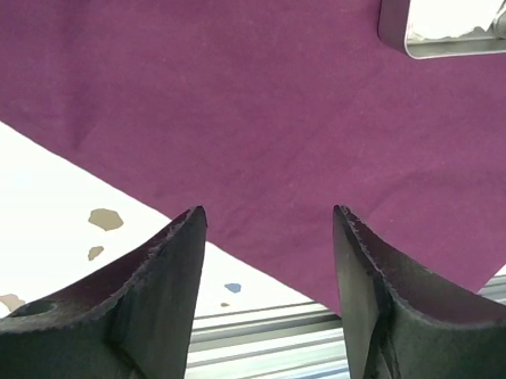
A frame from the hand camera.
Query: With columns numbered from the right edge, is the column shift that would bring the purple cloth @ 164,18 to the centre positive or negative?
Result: Negative.
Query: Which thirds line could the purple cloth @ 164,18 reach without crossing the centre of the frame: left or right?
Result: Left.
